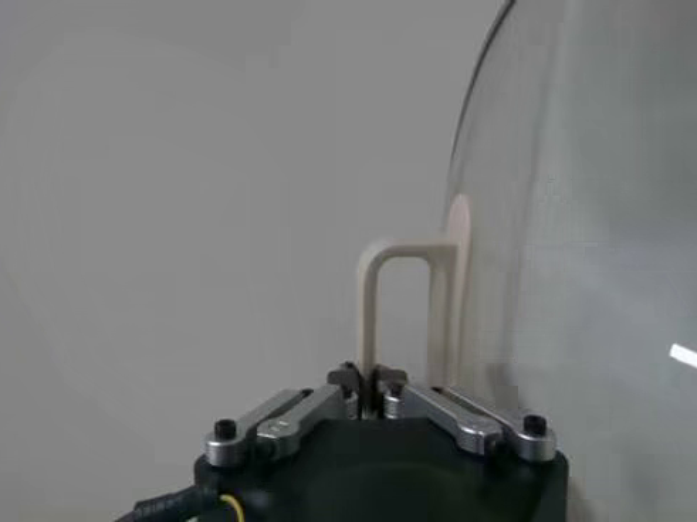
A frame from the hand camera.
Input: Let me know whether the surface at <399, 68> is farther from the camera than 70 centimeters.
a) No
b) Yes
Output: a
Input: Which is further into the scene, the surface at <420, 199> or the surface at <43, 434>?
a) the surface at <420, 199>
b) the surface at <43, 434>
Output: b
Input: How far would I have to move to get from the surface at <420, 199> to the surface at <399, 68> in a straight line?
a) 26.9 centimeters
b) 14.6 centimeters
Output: b
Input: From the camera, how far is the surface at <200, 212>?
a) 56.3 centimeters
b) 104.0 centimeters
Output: a
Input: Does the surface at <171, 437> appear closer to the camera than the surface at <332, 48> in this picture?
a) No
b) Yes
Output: a
